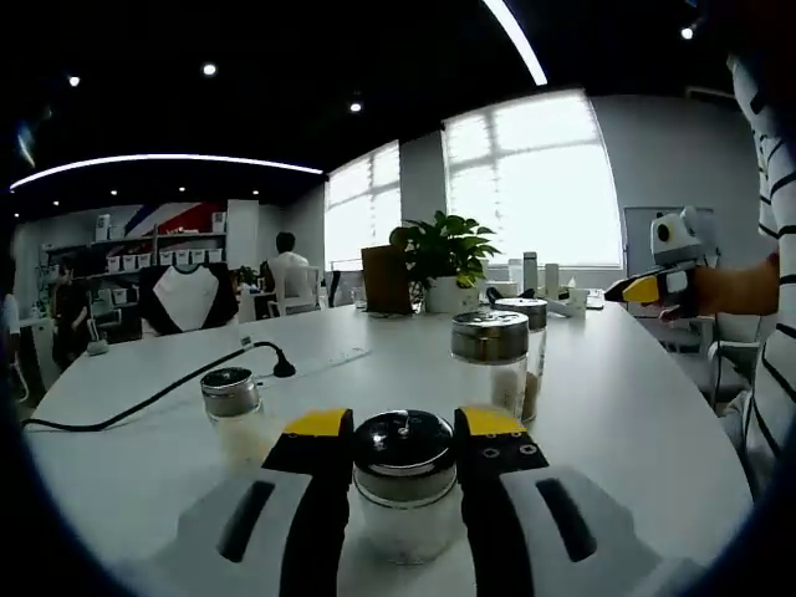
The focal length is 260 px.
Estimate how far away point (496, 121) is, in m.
2.19
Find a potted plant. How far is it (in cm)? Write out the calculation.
Pixel: (443, 249)
Edges: (409, 280), (488, 240)
Size in pixels = √((488 − 409)² + (280 − 240)²) = 89 px
Physical size ≈ 31.3 cm
Depth = focal length × physical size / size in pixels = 260 × 31.3 / 89 = 91.4 cm
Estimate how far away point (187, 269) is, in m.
0.84
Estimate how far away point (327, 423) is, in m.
0.09
